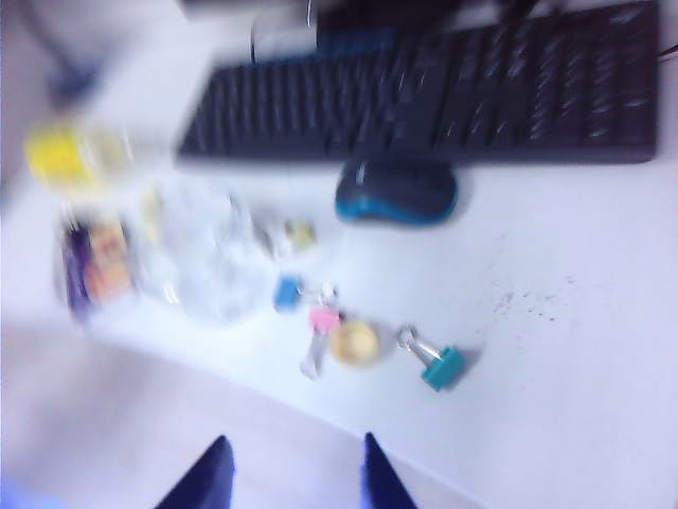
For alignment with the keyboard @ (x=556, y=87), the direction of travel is right.
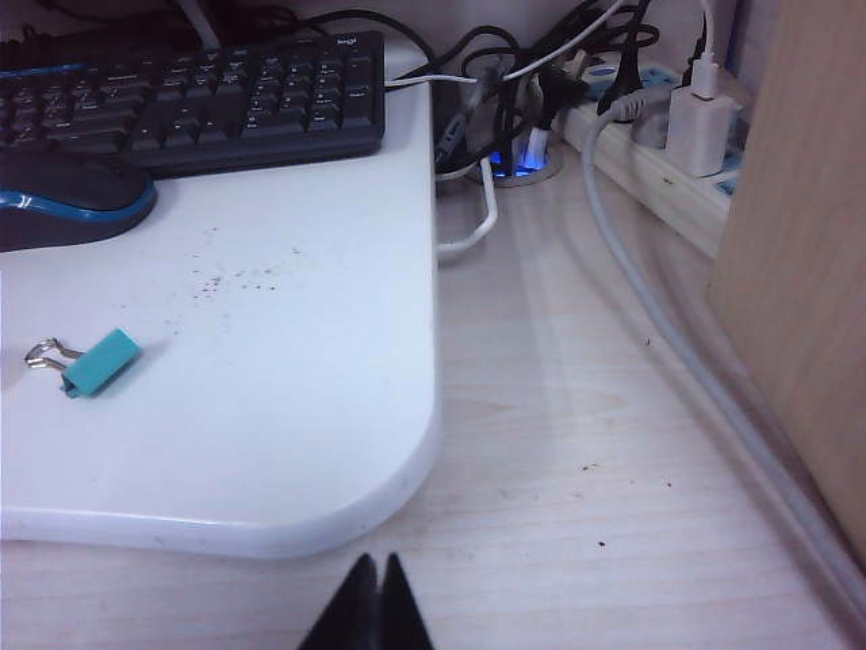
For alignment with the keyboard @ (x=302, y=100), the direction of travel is left.
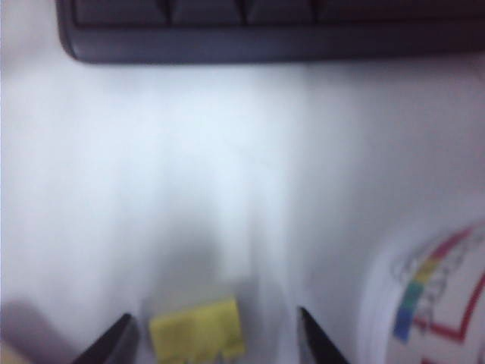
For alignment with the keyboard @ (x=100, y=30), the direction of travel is left.
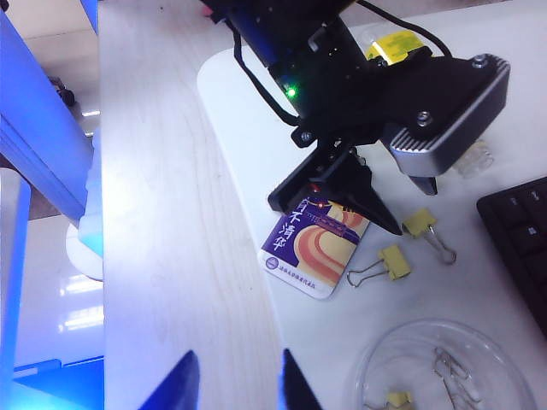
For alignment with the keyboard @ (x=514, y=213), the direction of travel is right.
